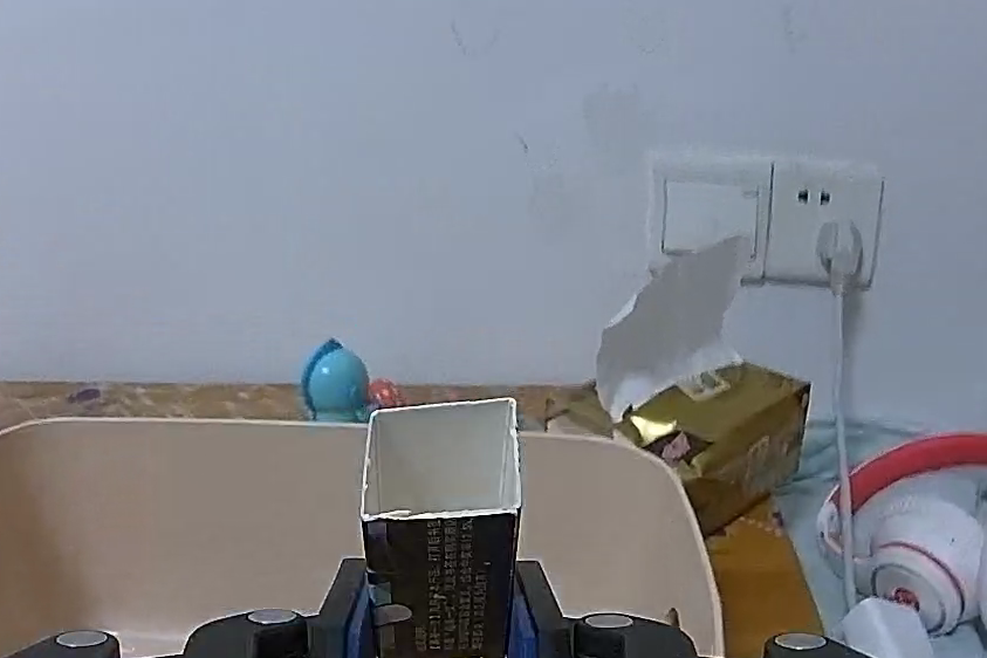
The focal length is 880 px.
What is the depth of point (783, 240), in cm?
59.7
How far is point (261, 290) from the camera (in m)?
0.666
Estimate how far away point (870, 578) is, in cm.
47.7
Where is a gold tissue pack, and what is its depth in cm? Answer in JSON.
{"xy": [720, 425], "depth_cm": 45.6}
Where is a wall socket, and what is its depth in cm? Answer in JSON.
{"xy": [820, 232], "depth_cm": 59.1}
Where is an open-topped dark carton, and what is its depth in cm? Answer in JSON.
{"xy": [445, 530], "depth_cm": 11.5}
